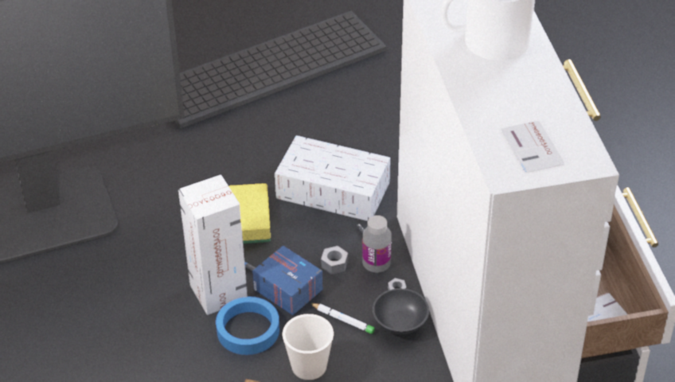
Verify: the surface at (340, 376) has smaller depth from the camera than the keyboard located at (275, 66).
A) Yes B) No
A
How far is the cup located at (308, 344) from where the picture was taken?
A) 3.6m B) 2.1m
B
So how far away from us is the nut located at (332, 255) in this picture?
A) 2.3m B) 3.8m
A
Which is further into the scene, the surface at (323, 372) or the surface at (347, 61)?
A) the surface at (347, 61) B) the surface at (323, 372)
A
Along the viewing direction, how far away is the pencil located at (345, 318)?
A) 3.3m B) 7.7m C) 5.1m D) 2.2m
D
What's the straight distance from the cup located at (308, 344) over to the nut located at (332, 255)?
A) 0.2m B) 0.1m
A
